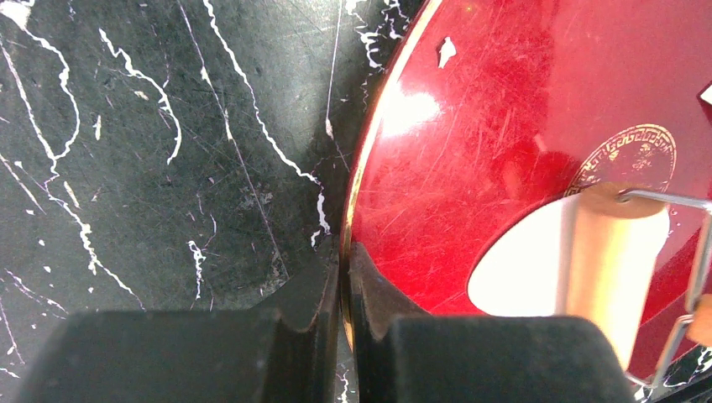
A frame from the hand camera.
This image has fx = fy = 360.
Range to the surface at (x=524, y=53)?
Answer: Estimated at 12.9 centimeters.
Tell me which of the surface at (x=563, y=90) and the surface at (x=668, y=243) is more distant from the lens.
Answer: The surface at (x=668, y=243) is more distant.
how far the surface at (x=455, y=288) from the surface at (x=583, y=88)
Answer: Roughly 10.3 centimeters.
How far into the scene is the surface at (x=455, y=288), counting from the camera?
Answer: That's 17.9 centimeters.
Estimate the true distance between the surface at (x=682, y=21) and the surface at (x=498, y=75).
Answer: I get 7.9 centimeters.
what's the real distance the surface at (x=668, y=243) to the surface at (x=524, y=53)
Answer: 17.0 centimeters or so.
